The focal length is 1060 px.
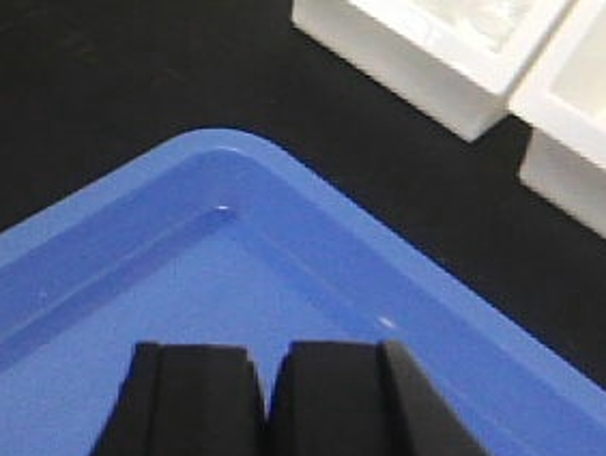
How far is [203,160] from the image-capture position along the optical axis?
0.474 meters

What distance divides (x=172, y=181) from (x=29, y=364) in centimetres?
10.1

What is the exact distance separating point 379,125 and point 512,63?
8.5cm

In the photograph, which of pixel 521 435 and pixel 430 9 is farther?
pixel 430 9

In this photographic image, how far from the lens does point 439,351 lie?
44.6 cm

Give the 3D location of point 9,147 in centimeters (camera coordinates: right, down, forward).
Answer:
(-13.7, -3.8, 49.6)

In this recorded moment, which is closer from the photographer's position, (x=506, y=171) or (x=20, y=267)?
(x=20, y=267)

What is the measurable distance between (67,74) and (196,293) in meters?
0.156

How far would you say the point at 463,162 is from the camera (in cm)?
55.1

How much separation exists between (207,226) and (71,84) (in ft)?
0.385

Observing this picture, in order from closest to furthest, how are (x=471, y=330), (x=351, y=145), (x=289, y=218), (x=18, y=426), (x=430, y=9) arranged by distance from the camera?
(x=18, y=426)
(x=471, y=330)
(x=289, y=218)
(x=351, y=145)
(x=430, y=9)

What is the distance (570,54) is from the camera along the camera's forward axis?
1.611 feet

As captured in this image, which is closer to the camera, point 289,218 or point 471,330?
point 471,330

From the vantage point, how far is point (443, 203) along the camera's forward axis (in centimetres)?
52.7

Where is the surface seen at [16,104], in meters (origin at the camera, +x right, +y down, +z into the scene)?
(-0.140, -0.060, 0.518)

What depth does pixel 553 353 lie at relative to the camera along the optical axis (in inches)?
16.91

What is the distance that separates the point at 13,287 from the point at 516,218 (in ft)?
0.814

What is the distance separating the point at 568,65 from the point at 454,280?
0.125m

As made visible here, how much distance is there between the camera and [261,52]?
584mm

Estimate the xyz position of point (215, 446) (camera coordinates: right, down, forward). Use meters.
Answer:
(-0.008, 0.019, 0.097)

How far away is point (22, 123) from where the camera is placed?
50.9 centimetres

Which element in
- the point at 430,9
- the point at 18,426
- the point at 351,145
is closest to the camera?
the point at 18,426

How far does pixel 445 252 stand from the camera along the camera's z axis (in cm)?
50.4
